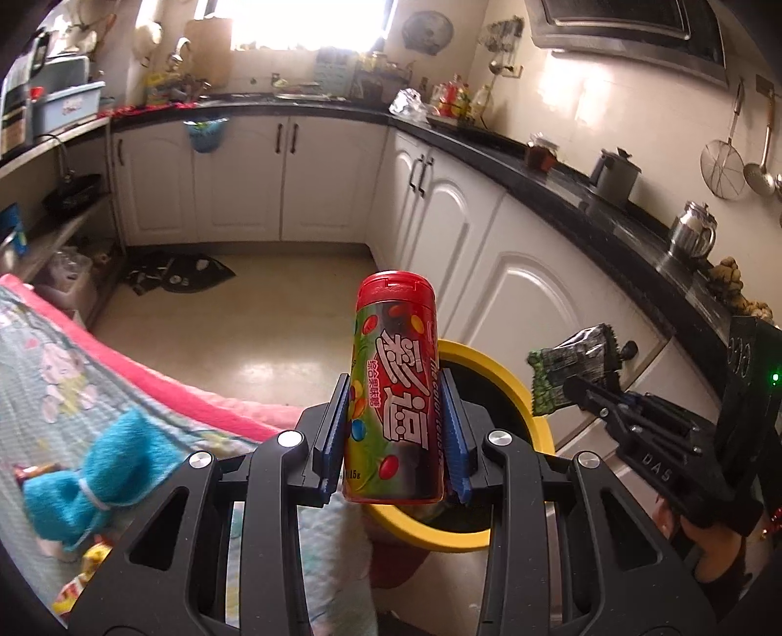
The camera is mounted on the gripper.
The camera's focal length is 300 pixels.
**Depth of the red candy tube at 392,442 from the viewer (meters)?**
0.090

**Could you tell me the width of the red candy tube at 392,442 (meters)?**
0.031

